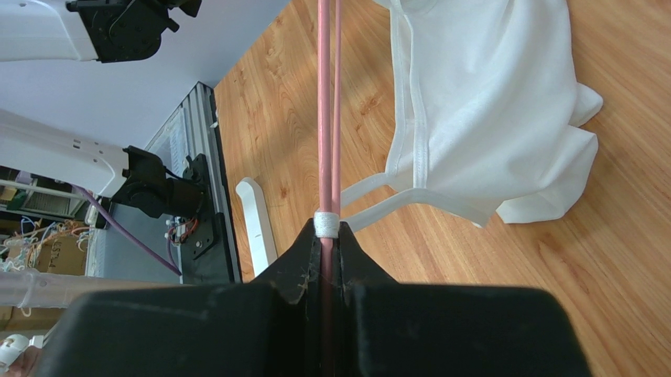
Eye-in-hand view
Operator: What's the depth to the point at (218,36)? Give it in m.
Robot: 0.690 meters
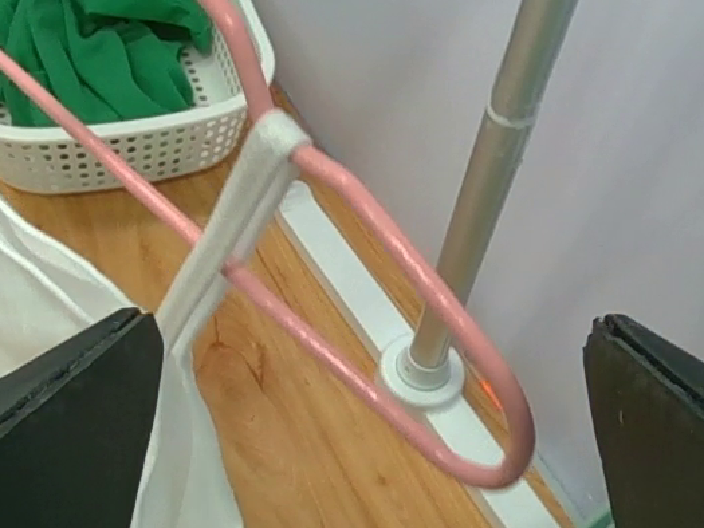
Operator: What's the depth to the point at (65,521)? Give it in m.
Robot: 0.108 meters
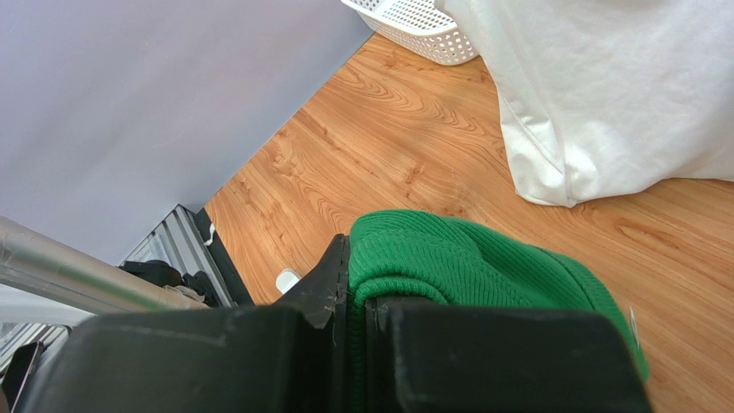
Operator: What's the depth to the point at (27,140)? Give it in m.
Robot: 0.572 meters
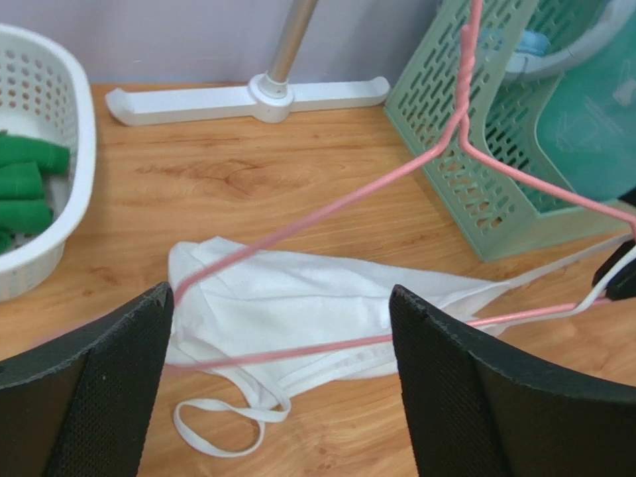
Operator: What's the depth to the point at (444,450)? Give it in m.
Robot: 0.106 meters
